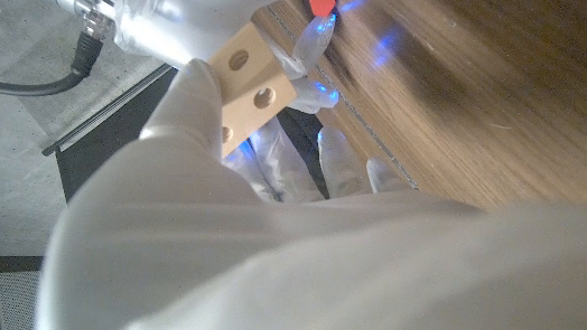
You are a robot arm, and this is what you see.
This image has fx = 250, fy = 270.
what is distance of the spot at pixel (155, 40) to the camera Close to 20.5 cm.
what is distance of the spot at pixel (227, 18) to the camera Close to 20.1 cm.
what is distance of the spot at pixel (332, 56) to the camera Close to 33.7 cm.
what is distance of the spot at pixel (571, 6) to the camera Close to 9.1 cm.
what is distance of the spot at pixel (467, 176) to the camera Close to 20.2 cm.
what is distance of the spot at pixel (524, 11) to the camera Close to 10.6 cm.
